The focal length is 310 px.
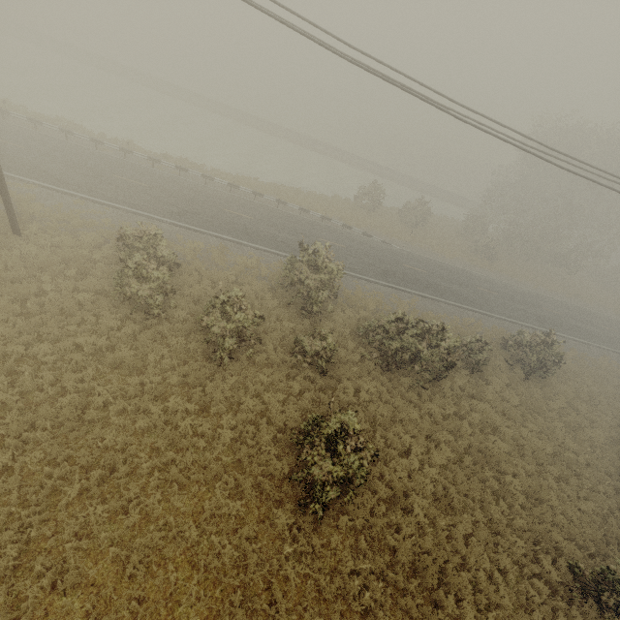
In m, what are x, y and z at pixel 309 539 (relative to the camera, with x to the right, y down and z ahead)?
(-0.01, 6.65, 9.00)

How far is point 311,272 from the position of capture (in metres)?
15.9

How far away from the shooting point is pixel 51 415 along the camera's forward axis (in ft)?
30.3

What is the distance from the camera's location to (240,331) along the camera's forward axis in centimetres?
1204

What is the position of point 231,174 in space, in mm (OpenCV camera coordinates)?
(-6916, -11838, 27156)

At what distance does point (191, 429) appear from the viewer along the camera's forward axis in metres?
10.5

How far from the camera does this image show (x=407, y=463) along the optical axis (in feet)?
39.1

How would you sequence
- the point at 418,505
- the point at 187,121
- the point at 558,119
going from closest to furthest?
the point at 418,505 < the point at 558,119 < the point at 187,121

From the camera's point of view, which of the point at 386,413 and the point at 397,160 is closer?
the point at 386,413

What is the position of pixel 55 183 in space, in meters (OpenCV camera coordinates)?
(-14.86, -7.39, 18.11)

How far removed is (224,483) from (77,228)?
14.9 metres

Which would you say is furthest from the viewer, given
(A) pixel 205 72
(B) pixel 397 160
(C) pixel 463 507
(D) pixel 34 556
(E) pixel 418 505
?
(A) pixel 205 72

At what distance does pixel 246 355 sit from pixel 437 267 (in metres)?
21.1

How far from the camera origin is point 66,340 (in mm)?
11109

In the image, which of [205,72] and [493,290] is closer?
[493,290]

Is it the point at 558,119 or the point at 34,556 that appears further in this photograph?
the point at 558,119

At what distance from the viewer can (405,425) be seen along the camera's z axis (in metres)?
13.2

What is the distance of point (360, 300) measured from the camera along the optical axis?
19.8 m

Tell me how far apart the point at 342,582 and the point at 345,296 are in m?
13.9

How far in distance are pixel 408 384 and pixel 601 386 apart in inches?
649
